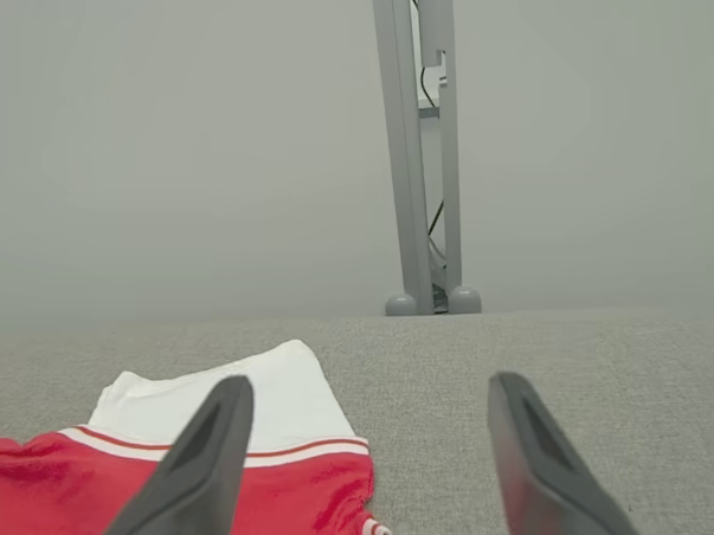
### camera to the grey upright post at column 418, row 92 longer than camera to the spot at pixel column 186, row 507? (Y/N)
Y

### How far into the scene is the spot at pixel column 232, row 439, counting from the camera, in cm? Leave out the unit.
9

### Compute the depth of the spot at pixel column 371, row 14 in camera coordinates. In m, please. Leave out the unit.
0.59

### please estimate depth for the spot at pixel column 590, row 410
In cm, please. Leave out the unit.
28

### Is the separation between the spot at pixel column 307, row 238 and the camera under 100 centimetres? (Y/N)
Y

